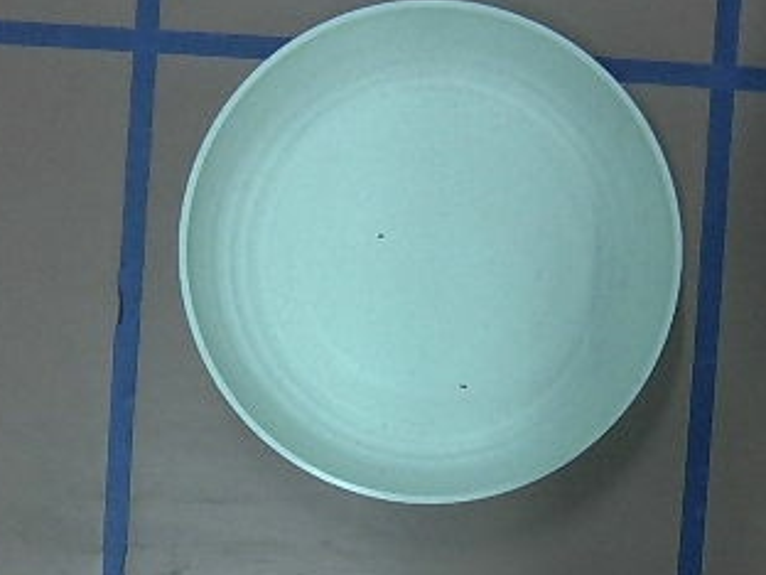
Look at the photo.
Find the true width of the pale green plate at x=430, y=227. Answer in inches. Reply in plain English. Width-wise, the pale green plate at x=430, y=227 comes in at 7.8 inches.
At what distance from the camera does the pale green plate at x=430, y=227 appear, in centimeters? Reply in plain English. The camera sees the pale green plate at x=430, y=227 at a depth of 47.2 centimeters.
